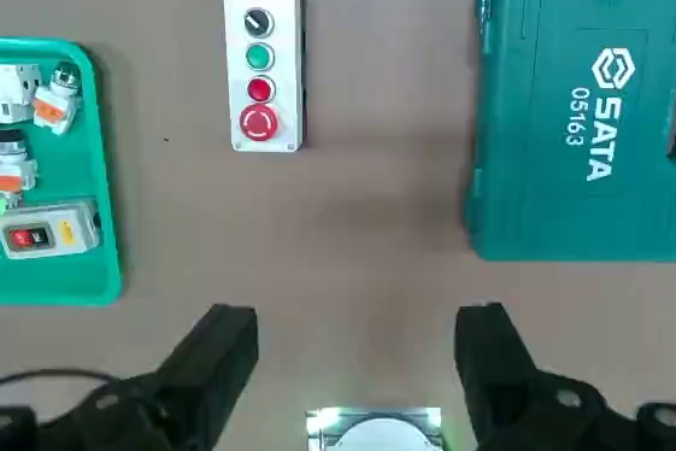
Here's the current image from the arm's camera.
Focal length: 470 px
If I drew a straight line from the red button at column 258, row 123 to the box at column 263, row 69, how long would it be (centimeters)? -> 5.6 centimeters.
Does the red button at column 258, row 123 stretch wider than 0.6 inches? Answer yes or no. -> Yes.
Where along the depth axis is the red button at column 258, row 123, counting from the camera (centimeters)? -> 47.9 centimeters.
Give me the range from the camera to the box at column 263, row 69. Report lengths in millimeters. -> 476 millimeters.
